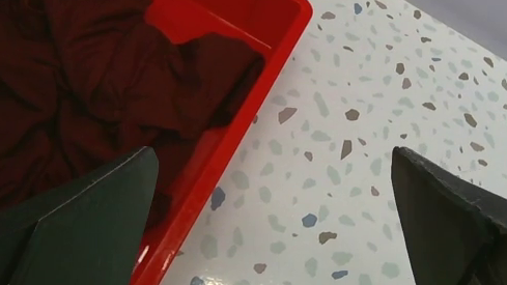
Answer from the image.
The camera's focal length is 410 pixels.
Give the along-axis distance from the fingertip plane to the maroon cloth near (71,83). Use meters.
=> 0.141
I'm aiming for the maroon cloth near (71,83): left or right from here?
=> left
